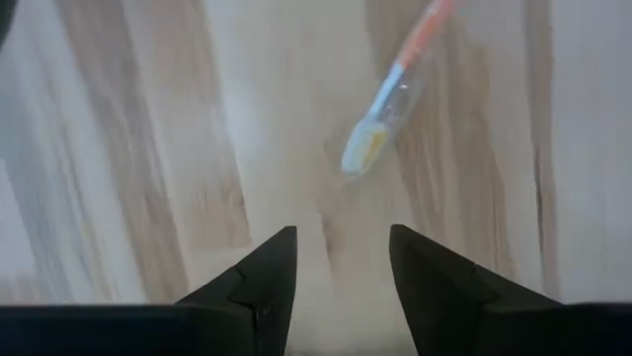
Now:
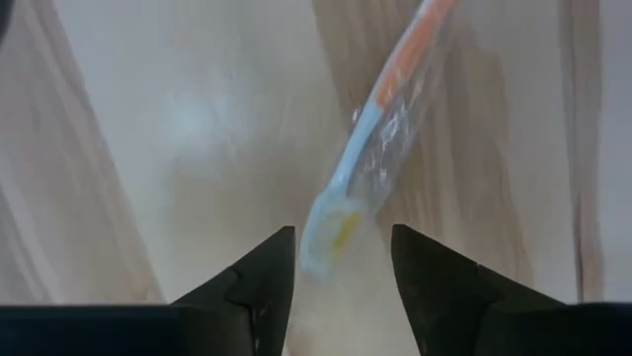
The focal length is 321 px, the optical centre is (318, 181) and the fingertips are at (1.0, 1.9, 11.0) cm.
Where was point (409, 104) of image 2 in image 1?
[421, 67]
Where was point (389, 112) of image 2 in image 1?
[408, 71]
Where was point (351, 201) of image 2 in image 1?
[379, 123]
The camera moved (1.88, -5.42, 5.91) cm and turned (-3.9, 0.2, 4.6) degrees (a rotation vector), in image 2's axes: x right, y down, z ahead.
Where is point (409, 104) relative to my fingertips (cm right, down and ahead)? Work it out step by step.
Match in image 1: (421, 67)
Lens distortion: small
With the camera's turn undone = (421, 67) rotated by (3.9, -0.2, -4.6) degrees = (412, 34)
Parallax in y = 34 - 104 = -70 px
Pixels from centre = 34 - 181 = -147 px
Depth = (focal length × move down - pixels from centre × move ahead) / parallax = (321 × (-5.42) - (-147) × 5.91) / (-70) = (-1739.82 - (-868.77)) / (-70) = -871.05 / (-70) = 12.4 cm
Right of the camera = (x - centre x) × depth / focal length = (409 - 318) × 12.4 / 321 = 3.5 cm
Down from the camera = (y - centre y) × depth / focal length = (104 - 181) × 12.4 / 321 = -3.0 cm
From the fingertips = (right, down, depth) - fingertips = (3.5, -3.0, 12.4) - (1.0, 1.9, 11.0) = (2.5, -4.9, 1.4) cm
Would the fingertips close on that exact spot? no
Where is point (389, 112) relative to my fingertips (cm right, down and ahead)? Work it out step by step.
Match in image 1: (408, 71)
Lens distortion: small
With the camera's turn undone = (408, 71) rotated by (3.9, -0.2, -4.6) degrees = (399, 39)
Parallax in y = 39 - 112 = -73 px
Pixels from centre = 39 - 181 = -142 px
Depth = (focal length × move down - pixels from centre × move ahead) / parallax = (321 × (-5.42) - (-142) × 5.91) / (-73) = (-1739.82 - (-839.22)) / (-73) = -900.6 / (-73) = 12.3 cm
Right of the camera = (x - centre x) × depth / focal length = (389 - 318) × 12.3 / 321 = 2.7 cm
Down from the camera = (y - centre y) × depth / focal length = (112 - 181) × 12.3 / 321 = -2.6 cm
From the fingertips = (right, down, depth) - fingertips = (2.7, -2.6, 12.3) - (1.0, 1.9, 11.0) = (1.7, -4.5, 1.3) cm
Would the fingertips close on that exact spot? no
